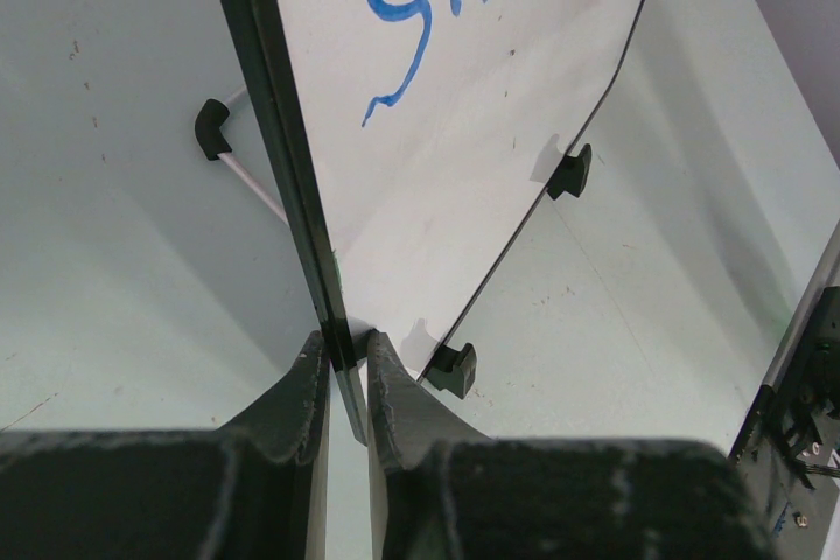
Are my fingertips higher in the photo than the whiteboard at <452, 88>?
No
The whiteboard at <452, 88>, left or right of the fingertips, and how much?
Right by 0.026 m
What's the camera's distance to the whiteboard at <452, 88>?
0.128 m
